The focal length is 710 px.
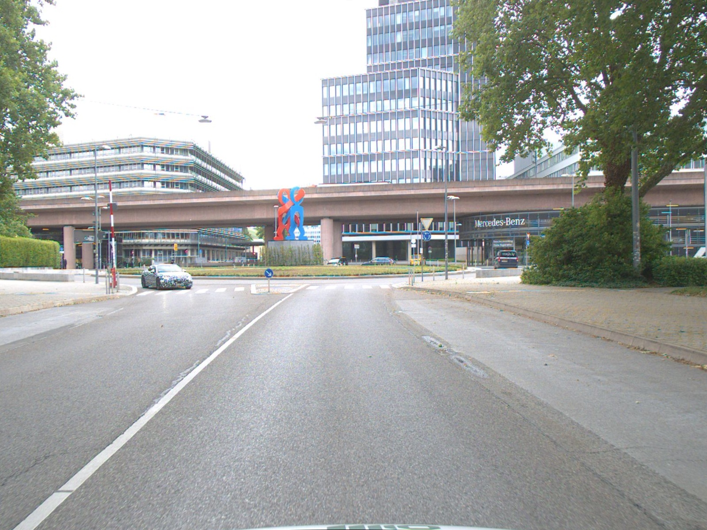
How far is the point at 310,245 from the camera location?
6932 cm

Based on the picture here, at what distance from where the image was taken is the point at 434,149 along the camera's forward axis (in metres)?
47.2

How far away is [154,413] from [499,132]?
1356 inches

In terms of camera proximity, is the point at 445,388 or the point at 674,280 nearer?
the point at 445,388

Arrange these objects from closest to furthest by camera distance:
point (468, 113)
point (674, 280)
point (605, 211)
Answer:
point (674, 280) < point (605, 211) < point (468, 113)

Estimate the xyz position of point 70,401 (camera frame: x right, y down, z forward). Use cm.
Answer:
(-318, 146, 799)

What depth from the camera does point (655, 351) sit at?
1153cm

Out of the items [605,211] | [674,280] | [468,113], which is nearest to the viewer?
[674,280]

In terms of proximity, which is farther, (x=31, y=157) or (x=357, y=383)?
(x=31, y=157)

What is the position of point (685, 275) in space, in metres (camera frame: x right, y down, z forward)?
(13.89, 0.43, 29.98)

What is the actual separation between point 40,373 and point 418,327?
9124 mm

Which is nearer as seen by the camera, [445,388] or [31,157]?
[445,388]

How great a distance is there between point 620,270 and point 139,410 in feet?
91.5

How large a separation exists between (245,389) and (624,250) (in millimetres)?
28107

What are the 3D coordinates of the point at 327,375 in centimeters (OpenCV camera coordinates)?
(-35, 141, 959)

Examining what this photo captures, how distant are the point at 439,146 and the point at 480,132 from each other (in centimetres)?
998

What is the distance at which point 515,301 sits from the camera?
71.6 feet

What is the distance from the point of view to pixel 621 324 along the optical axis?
14.2 meters

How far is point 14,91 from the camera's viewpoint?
25.5m

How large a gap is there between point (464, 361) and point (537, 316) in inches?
293

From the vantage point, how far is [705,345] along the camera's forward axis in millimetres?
10786

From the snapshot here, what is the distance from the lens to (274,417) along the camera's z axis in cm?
708

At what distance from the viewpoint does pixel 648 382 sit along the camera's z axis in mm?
8898
